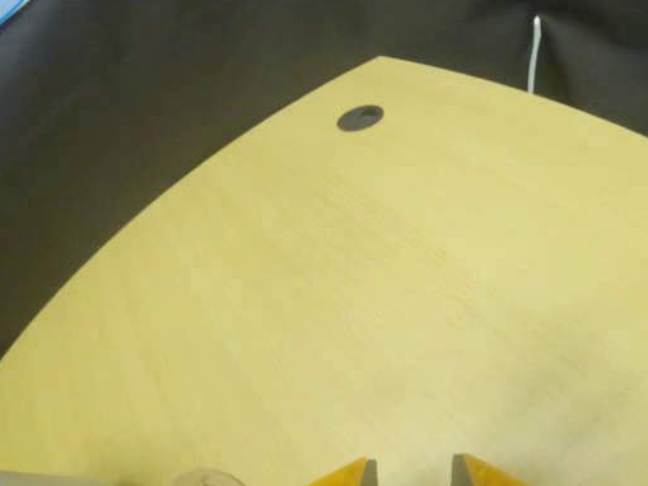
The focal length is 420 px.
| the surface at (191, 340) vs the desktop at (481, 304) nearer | the desktop at (481, 304) |
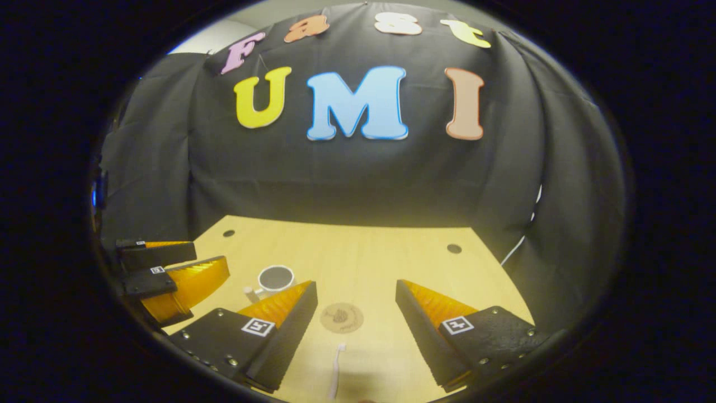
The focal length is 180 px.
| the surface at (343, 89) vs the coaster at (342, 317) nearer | the coaster at (342, 317) |
